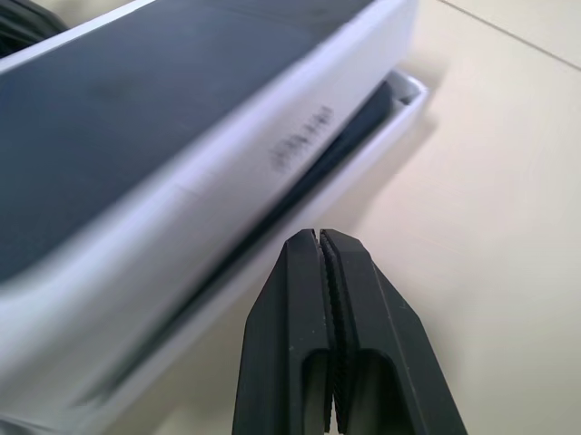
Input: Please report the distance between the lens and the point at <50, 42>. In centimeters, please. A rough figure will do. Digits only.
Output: 12
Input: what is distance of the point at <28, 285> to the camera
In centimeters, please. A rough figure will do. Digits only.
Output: 6
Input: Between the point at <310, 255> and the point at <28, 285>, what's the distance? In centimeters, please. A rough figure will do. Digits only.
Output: 5
